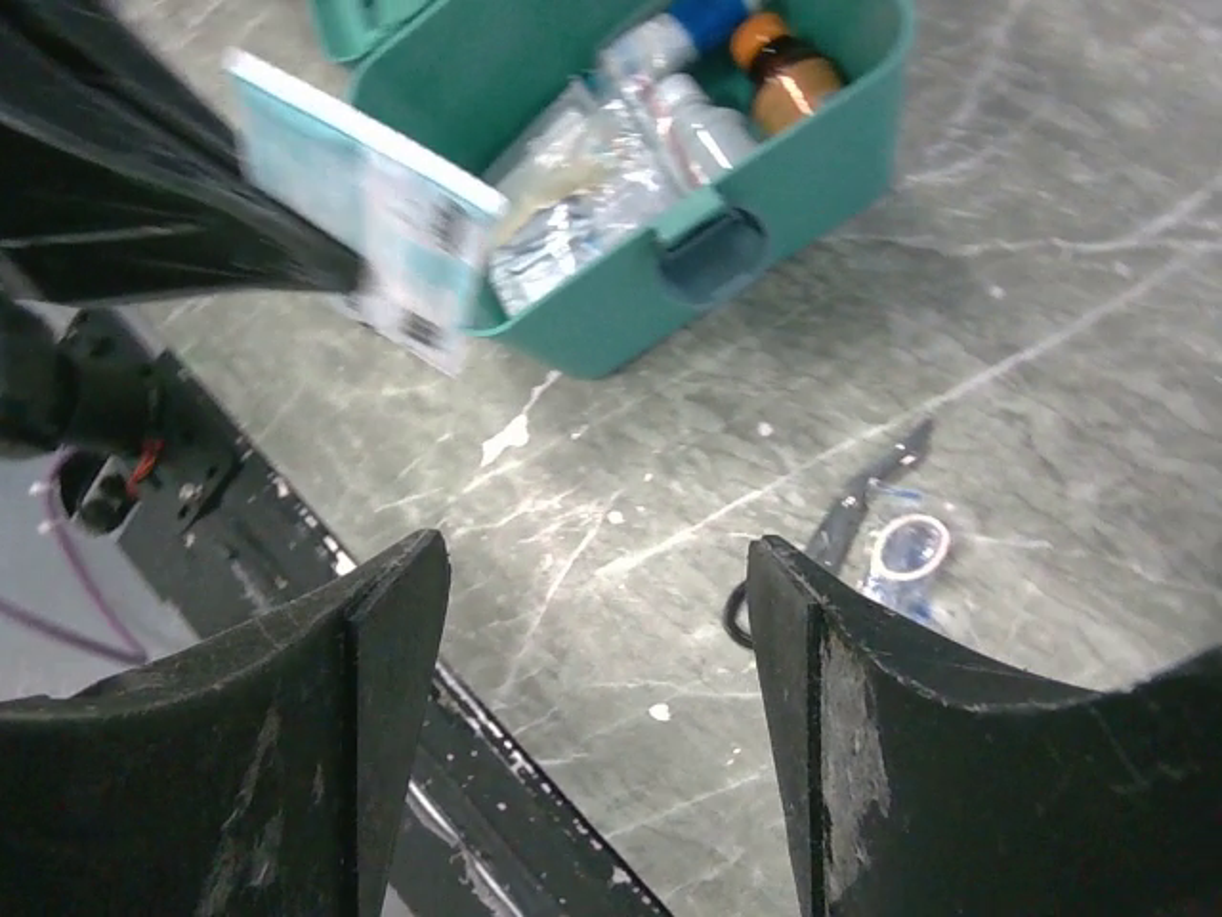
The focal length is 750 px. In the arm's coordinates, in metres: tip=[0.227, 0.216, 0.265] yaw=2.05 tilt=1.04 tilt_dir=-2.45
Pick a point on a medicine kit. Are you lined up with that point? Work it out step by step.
Medicine kit: pixel (621, 243)
Going straight down, the gripper lands at: (786, 543)
Error right in the image ~ -0.043 m
Error up in the image ~ 0.116 m
Image right, in the arm's axes = (cos(yaw), sin(yaw)) = (cos(2.05), sin(2.05)) = (-0.461, 0.887)
Image up, in the arm's axes = (-sin(yaw), cos(yaw)) = (-0.887, -0.461)
Move = error right * image right + error up * image up = -0.043 * (-0.461, 0.887) + 0.116 * (-0.887, -0.461) = (-0.083, -0.092) m
New position = tip + move = (0.227, 0.216) + (-0.083, -0.092) = (0.144, 0.124) m
Length of the move = sqrt((-0.083)**2 + (-0.092)**2) = 0.124 m
Lined up (within 0.02 m)? 0.124 >= 0.02, so no
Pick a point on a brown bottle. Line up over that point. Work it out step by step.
Brown bottle: pixel (791, 77)
Going straight down, the gripper lands at: (786, 543)
Error right in the image ~ 0.015 m
Error up in the image ~ 0.224 m
Image right, in the arm's axes = (cos(yaw), sin(yaw)) = (cos(2.05), sin(2.05)) = (-0.461, 0.887)
Image up, in the arm's axes = (-sin(yaw), cos(yaw)) = (-0.887, -0.461)
Move = error right * image right + error up * image up = 0.015 * (-0.461, 0.887) + 0.224 * (-0.887, -0.461) = (-0.206, -0.090) m
New position = tip + move = (0.227, 0.216) + (-0.206, -0.090) = (0.021, 0.126) m
Length of the move = sqrt((-0.206)**2 + (-0.090)**2) = 0.225 m
Already lined up (within 0.02 m)? 0.225 >= 0.02, so no
